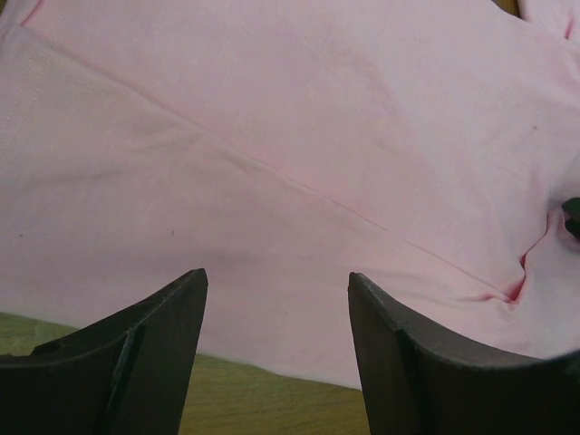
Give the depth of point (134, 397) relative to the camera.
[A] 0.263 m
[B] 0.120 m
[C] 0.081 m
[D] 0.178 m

C

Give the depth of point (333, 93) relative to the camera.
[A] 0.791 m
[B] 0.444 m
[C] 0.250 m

C

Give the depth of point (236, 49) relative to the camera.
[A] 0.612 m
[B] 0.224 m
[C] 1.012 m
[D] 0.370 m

B

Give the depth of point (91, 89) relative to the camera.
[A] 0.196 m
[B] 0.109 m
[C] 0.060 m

A

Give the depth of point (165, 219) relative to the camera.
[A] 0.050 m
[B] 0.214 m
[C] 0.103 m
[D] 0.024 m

B

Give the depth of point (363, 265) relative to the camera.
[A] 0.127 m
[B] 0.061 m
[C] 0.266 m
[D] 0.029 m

C

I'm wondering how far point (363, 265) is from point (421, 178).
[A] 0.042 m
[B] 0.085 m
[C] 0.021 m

B

